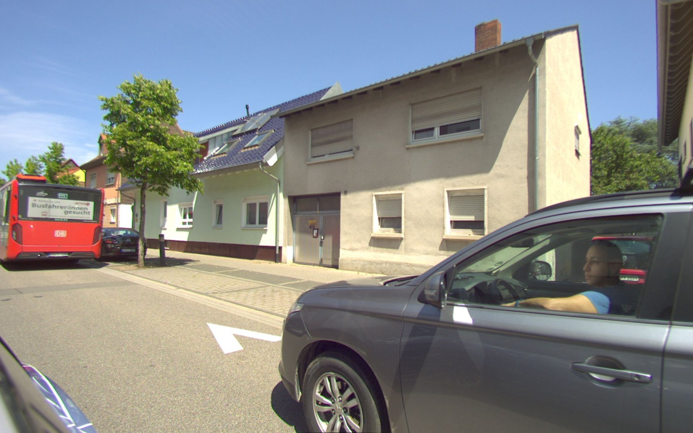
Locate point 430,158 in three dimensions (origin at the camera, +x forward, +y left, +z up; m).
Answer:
(10.65, -2.63, 1.64)

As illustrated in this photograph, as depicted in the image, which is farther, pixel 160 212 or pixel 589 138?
pixel 160 212

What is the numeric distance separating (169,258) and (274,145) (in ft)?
25.1

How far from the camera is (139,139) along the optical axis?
12055 mm

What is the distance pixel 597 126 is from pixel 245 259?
22.8 meters

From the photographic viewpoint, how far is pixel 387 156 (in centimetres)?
1166

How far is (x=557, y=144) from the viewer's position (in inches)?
392

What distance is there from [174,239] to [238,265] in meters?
9.22

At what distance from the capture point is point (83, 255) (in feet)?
39.4

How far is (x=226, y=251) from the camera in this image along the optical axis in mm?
17737

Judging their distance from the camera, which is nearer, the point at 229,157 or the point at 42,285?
the point at 42,285

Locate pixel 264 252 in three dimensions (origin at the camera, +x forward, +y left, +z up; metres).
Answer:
(15.66, 3.34, -1.55)

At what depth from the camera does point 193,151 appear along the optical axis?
549 inches

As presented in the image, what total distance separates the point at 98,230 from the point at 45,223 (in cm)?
144

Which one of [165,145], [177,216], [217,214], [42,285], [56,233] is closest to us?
[42,285]

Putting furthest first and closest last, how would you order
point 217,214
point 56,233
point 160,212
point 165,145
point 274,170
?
point 160,212 → point 217,214 → point 274,170 → point 165,145 → point 56,233

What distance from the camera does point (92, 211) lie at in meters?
12.3

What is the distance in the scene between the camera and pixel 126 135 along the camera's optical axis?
12.4m

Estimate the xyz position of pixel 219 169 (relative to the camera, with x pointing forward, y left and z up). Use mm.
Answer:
(16368, 5511, 2039)

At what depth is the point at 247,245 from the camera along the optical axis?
16.5 m

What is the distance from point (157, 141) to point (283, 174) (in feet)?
15.8

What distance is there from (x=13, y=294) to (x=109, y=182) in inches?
1042
